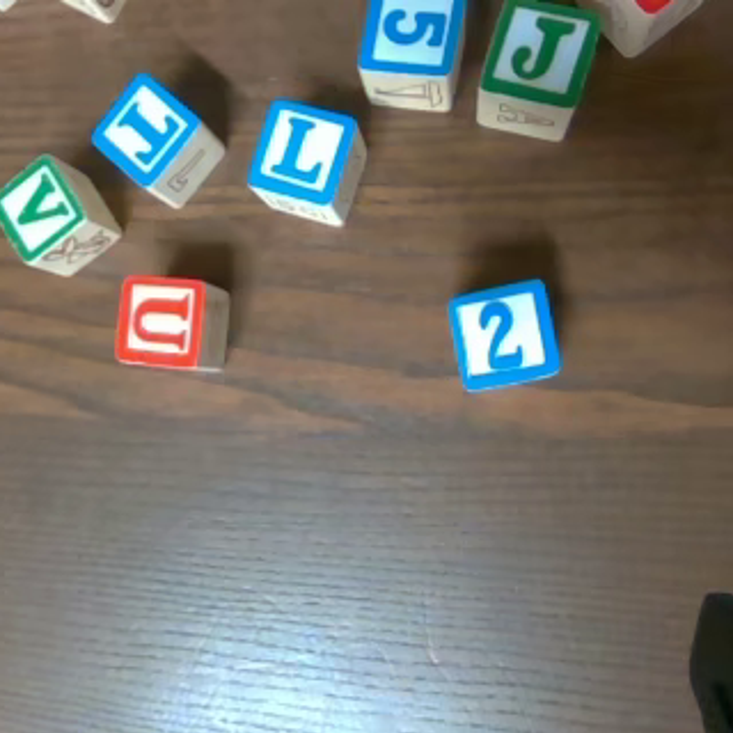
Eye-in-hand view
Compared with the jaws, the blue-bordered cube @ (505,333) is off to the right.
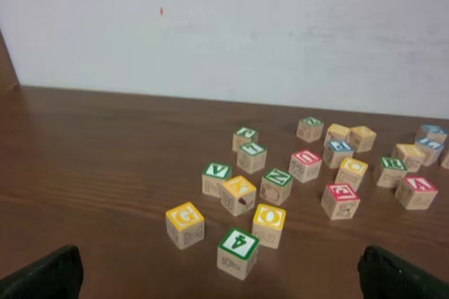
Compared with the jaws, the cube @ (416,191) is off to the right.
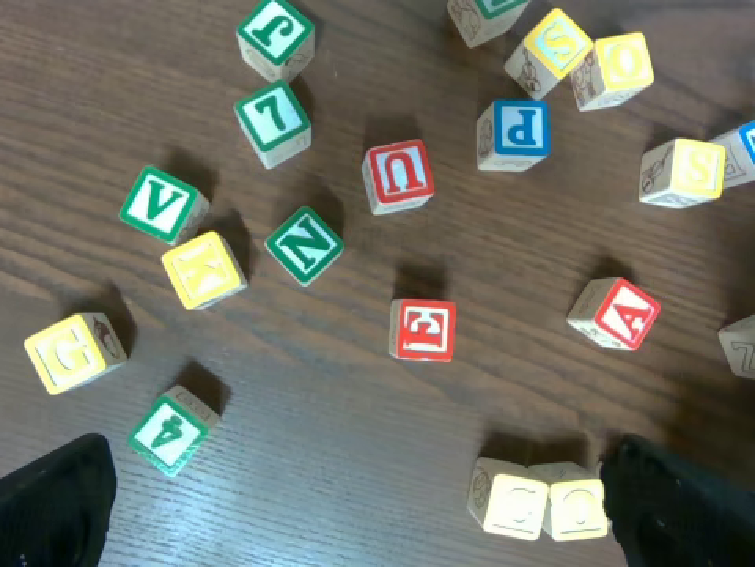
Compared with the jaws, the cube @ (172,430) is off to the left.
